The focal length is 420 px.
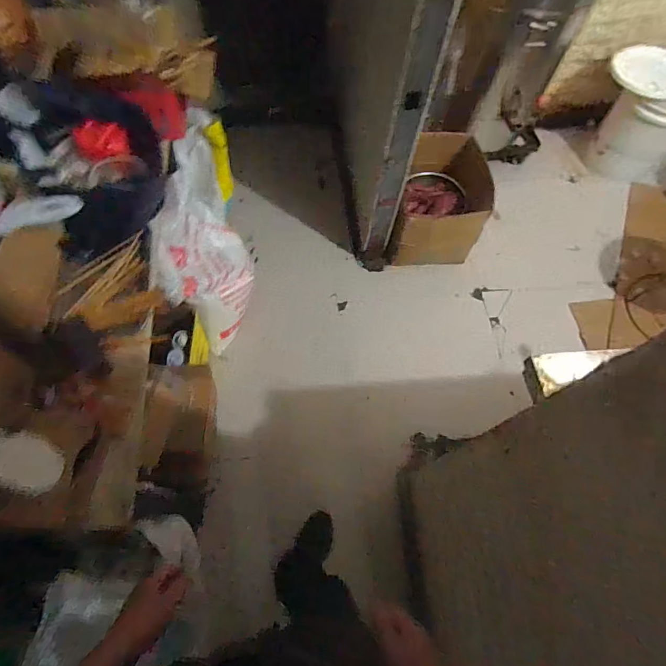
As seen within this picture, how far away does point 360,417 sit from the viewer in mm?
1714

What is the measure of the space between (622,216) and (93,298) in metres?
2.326

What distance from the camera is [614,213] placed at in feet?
7.104

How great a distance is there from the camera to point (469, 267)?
76.54 inches

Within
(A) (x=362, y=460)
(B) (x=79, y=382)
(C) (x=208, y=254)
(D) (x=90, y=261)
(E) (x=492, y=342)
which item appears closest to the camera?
(B) (x=79, y=382)

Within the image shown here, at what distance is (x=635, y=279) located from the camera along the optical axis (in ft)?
6.046

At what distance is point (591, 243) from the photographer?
2033mm

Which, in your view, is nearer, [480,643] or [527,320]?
[480,643]

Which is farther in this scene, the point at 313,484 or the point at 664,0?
the point at 664,0

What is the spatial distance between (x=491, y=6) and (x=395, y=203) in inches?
31.74

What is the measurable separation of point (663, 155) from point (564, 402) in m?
2.309

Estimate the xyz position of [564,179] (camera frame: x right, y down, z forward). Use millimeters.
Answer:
(1100, -746, 2168)

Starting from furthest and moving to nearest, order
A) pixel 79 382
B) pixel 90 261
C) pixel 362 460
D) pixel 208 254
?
pixel 362 460, pixel 208 254, pixel 90 261, pixel 79 382

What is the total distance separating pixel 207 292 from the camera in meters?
1.523

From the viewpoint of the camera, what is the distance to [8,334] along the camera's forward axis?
2.418 feet

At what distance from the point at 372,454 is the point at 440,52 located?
130.7 cm

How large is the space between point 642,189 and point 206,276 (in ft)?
7.305

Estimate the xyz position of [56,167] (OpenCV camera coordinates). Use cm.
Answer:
(-65.3, -38.9, 91.0)

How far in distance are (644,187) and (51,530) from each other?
9.272ft

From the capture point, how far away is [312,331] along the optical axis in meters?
1.860

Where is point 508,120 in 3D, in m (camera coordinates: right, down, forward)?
(0.768, -0.953, 1.967)

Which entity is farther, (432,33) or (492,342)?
(492,342)

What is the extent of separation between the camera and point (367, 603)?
129.0cm
